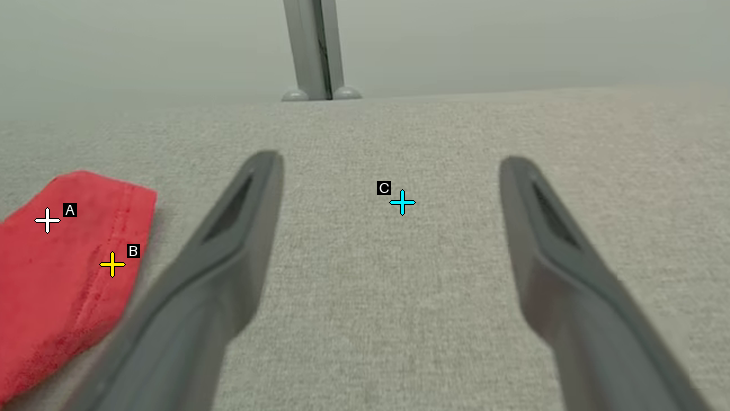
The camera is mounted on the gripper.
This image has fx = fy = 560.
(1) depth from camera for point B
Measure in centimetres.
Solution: 25.6
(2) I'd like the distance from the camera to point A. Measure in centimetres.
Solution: 25.5
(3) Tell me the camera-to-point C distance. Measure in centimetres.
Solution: 30.3
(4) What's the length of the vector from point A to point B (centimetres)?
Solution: 3.5
